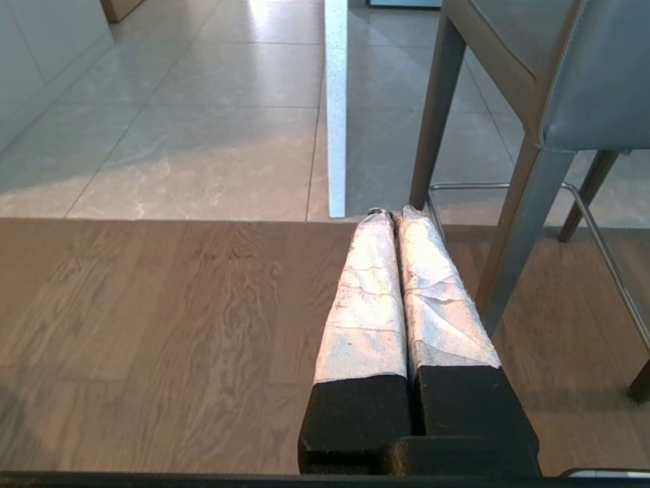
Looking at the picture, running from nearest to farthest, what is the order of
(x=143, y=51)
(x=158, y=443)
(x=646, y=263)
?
(x=158, y=443), (x=646, y=263), (x=143, y=51)

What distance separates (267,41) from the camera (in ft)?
6.327

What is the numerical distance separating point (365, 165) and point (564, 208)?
21.38 inches

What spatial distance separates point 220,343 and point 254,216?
1.180ft

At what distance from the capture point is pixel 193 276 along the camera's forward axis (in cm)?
96.4

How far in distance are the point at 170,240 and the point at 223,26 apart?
1.427 m

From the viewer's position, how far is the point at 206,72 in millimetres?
1702

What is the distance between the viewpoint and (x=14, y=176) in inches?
48.56

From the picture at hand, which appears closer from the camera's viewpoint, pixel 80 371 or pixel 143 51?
pixel 80 371

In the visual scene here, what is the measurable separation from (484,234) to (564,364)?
0.363 metres

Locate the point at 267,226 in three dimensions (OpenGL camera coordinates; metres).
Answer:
(-0.137, 0.043, -1.074)

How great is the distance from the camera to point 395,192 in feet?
3.815

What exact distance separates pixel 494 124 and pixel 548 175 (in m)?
1.120

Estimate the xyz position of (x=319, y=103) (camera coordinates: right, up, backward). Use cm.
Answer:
(-1.7, 48.4, -153.3)

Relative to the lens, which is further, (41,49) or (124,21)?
(124,21)

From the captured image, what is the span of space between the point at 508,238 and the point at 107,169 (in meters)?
1.131

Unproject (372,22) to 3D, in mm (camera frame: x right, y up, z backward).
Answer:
(231, 1059, -2102)

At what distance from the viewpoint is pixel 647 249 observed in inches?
39.40

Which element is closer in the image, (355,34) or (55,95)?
(55,95)

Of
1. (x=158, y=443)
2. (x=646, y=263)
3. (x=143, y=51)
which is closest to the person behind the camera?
(x=158, y=443)

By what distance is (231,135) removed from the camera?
1.375 meters

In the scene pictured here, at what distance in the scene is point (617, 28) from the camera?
307 mm

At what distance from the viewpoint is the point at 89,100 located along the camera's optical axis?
1545mm
